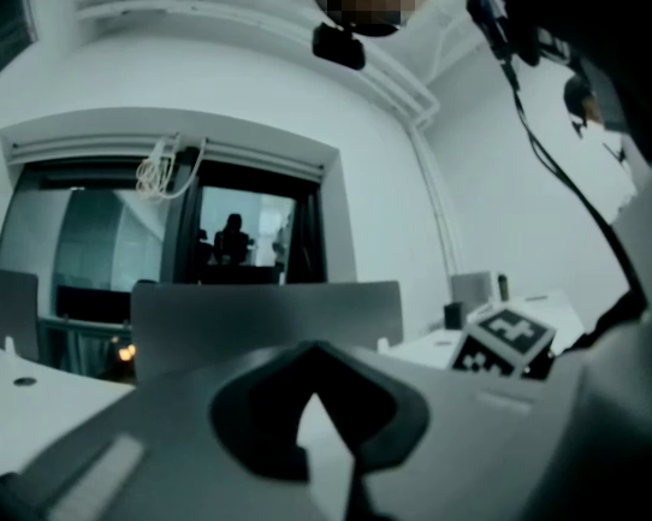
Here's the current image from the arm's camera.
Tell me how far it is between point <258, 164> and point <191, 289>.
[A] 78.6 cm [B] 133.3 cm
A
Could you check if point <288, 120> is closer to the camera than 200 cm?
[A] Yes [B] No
A
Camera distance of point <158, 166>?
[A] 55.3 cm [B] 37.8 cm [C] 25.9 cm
A
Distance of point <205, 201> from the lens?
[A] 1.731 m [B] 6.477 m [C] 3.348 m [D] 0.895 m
D
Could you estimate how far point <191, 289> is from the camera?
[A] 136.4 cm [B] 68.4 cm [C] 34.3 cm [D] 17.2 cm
C
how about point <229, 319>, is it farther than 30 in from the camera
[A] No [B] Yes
A
